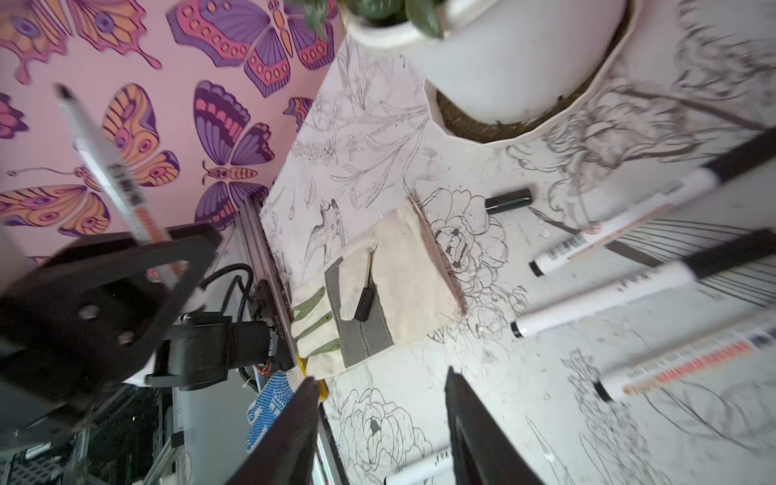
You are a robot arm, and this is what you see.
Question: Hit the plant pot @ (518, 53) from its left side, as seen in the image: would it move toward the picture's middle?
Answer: no

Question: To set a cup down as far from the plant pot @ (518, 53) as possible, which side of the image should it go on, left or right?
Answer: left

